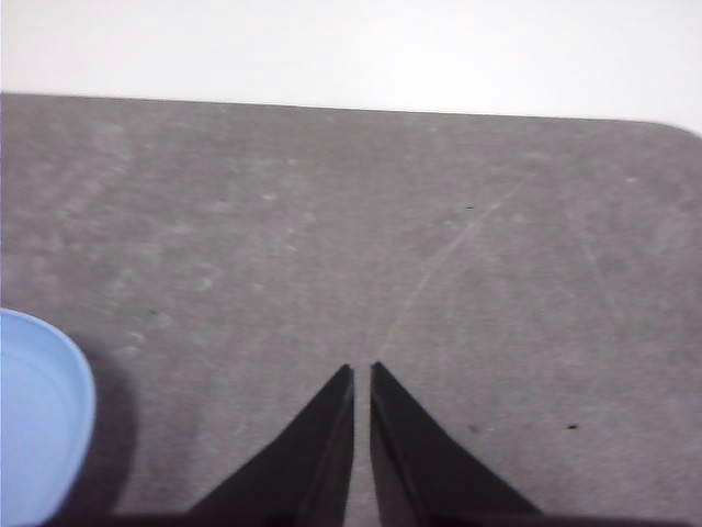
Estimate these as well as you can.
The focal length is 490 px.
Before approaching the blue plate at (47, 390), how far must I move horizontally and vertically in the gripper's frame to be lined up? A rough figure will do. Left: 16 cm, then down: 8 cm.
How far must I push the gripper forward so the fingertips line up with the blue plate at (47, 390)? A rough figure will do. 11 cm.
